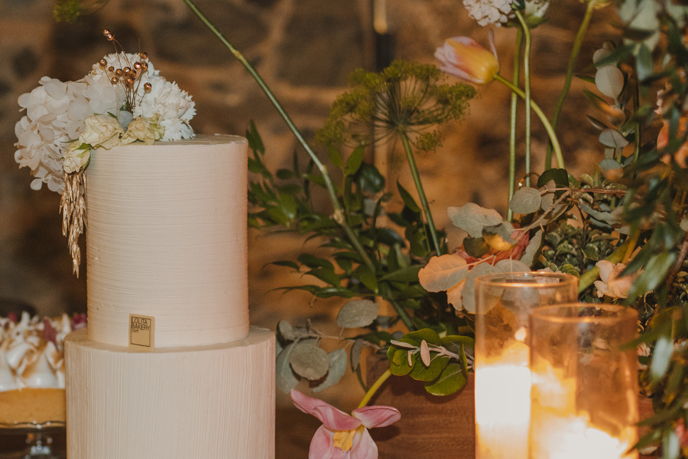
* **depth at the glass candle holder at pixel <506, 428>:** 1.50 m.
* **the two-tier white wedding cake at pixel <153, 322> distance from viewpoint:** 1.61 m.
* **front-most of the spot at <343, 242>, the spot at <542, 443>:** The spot at <542, 443>.
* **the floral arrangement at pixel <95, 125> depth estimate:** 1.60 m.
